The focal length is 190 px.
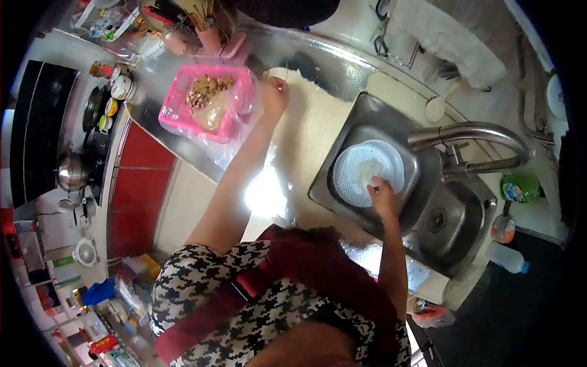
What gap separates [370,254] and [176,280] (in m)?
0.516

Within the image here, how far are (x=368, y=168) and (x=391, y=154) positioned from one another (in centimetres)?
12.5

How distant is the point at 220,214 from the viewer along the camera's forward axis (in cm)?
31.7

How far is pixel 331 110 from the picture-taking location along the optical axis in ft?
1.710

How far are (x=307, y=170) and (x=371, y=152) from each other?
0.288m

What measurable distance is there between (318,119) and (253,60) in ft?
1.420

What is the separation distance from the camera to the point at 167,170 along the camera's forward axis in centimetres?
141.4

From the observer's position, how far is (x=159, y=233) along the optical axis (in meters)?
1.517

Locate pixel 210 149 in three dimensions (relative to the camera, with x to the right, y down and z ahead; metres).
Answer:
(-0.248, -0.098, 0.573)

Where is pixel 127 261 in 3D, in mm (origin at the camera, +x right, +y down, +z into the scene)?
(-1381, 711, 1072)

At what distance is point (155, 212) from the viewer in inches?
55.64

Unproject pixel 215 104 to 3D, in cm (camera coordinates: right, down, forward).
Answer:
(-20.6, -21.7, 48.8)

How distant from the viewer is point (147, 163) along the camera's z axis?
4.062ft

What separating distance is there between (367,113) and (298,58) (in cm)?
32.0

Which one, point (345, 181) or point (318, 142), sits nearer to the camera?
point (318, 142)

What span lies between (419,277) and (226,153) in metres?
0.740

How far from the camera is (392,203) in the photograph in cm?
45.3

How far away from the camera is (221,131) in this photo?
48.2cm

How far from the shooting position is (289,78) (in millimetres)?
538
